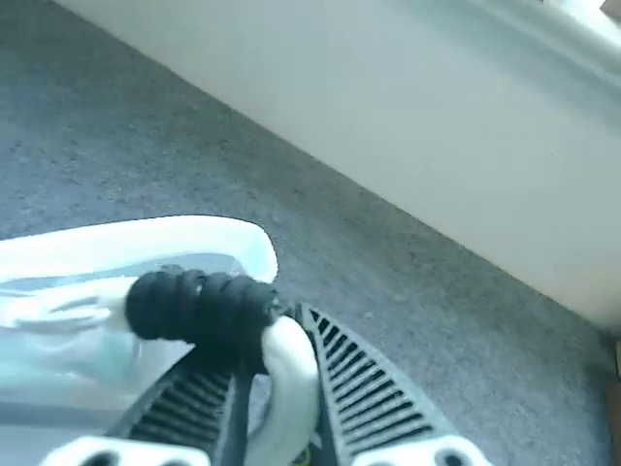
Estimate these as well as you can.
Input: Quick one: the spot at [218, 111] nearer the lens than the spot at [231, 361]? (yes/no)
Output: no
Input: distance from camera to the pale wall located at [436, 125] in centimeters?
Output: It's 52 cm away.
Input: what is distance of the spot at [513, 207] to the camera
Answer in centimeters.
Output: 55 cm from the camera.
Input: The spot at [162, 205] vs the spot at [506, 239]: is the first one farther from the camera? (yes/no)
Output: no
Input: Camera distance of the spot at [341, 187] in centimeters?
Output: Around 56 cm.
